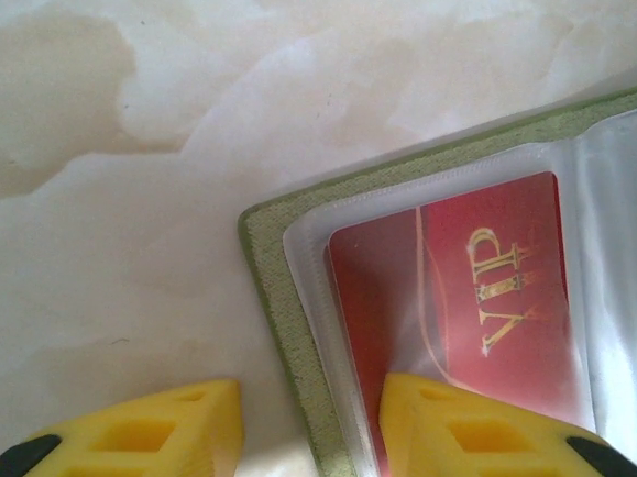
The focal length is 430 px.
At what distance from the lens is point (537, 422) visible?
0.225 feet

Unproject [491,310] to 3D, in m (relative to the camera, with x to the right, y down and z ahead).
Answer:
(0.041, 0.017, 0.103)

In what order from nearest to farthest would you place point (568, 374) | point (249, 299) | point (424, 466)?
point (424, 466), point (249, 299), point (568, 374)

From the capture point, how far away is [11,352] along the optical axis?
77 mm

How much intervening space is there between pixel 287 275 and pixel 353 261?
14mm

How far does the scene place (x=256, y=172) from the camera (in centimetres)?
8.5

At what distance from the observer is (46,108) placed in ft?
0.236

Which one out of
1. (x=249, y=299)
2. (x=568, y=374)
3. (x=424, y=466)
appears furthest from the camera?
(x=568, y=374)

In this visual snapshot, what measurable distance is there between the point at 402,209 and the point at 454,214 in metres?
0.013

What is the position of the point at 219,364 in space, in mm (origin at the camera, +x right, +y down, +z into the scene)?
(-21, 26, 90)

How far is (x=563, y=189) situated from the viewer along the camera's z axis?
0.106m

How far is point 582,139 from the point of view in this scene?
10.7 cm

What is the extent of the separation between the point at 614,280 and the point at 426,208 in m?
0.060

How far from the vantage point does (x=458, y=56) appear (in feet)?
0.308

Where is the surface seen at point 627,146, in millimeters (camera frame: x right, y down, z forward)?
(79, -24, 111)

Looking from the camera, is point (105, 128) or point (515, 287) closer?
point (105, 128)

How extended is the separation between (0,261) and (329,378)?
68 millimetres

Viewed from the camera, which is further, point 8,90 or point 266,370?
point 266,370

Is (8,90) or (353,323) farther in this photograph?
(353,323)

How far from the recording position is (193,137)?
0.263 ft

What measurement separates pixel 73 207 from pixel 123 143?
15 mm

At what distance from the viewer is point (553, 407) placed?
0.113 m

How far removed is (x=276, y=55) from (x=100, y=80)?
0.032m
